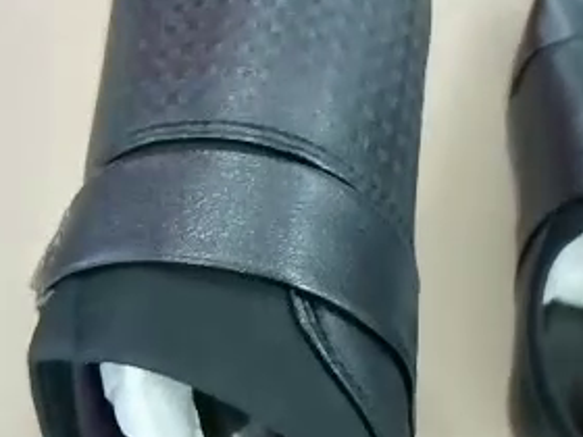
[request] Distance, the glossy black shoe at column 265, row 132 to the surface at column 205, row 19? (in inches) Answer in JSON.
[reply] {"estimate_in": 1.0}
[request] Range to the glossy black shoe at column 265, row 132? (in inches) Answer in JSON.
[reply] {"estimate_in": 4.6}
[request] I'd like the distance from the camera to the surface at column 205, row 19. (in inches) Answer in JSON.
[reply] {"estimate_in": 5.0}
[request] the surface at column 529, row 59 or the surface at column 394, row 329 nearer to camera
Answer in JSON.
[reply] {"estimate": "surface at column 394, row 329"}
